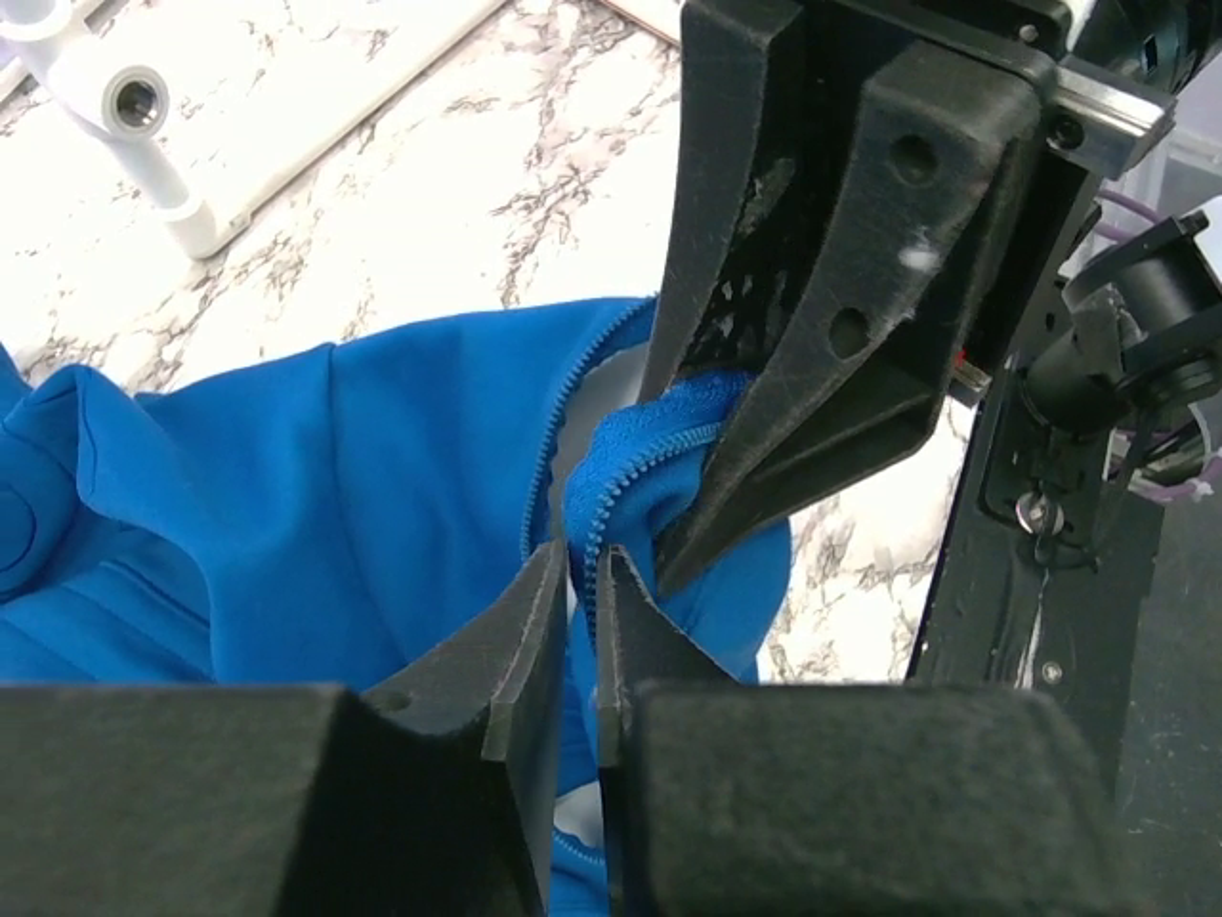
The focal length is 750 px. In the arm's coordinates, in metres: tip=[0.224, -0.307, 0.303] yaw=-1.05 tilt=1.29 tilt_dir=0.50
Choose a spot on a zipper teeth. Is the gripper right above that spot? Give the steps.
Zipper teeth: at (673, 447)
Going straight down, the gripper lands at: (583, 562)
Error right in the picture ≈ 0.018 m
Error up in the picture ≈ 0.023 m
Picture right, in the arm's axes = (cos(yaw), sin(yaw)) = (cos(-1.05), sin(-1.05)) = (0.498, -0.867)
Picture up, in the arm's axes = (-sin(yaw), cos(yaw)) = (0.867, 0.498)
Move = error right × picture right + error up × picture up = 0.018 × (0.498, -0.867) + 0.023 × (0.867, 0.498) = (0.029, -0.004) m
Goal = tip + move = (0.224, -0.307) + (0.029, -0.004) = (0.253, -0.311) m
Distance to move = √(0.029² + (-0.004)²) = 0.029 m
Lined up (within 0.02 m)? 0.029 ≥ 0.02, so no
